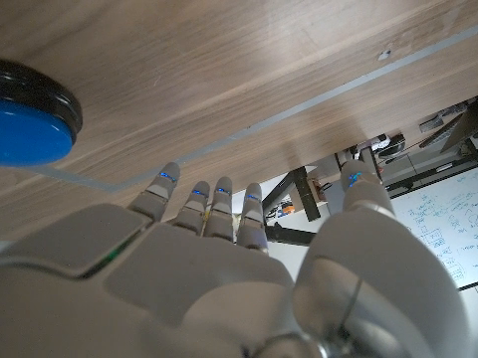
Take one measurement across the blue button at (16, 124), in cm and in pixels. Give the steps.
Real size ~ 7.4 cm
Endpoints: (16, 63), (16, 166)
Size in the image = 166 - 63 = 103 px
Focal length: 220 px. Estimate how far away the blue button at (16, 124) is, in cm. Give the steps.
Depth = focal length * real size / size in the image = 220 * 7.4 / 103 = 15.8 cm
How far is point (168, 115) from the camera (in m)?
0.238
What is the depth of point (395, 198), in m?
1.755
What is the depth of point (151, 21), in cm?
15.2
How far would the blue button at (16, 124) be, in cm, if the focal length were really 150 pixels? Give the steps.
Depth = focal length * real size / size in the image = 150 * 7.4 / 103 = 10.8 cm
